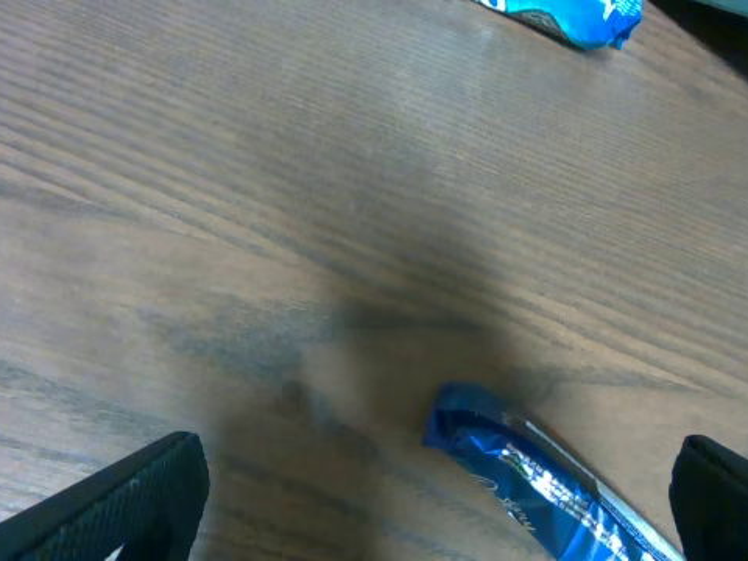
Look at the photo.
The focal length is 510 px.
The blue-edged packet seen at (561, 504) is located 11 cm from the end effector's fingertips.
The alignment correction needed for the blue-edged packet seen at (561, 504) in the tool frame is 5 cm right and 8 cm down.
